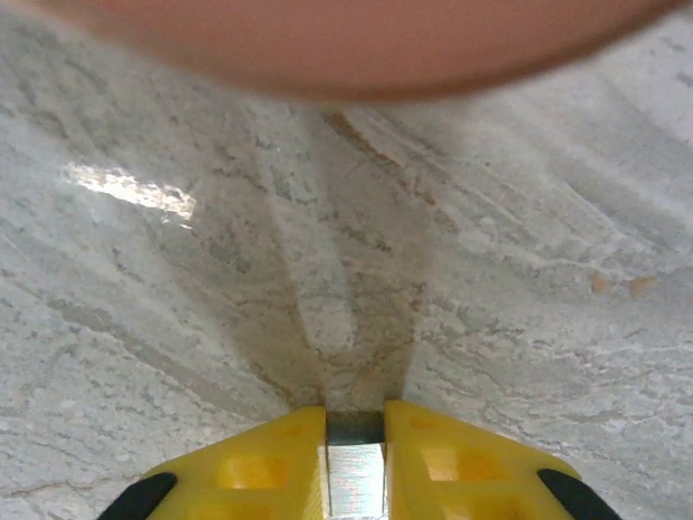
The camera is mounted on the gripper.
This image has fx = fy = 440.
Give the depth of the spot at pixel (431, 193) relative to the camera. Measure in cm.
7 cm
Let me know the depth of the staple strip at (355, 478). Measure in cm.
10 cm
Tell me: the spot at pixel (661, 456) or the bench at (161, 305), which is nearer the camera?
the bench at (161, 305)
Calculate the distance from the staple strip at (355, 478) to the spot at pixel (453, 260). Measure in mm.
57 mm
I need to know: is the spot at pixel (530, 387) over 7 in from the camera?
no
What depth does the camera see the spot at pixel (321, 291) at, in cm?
8 cm
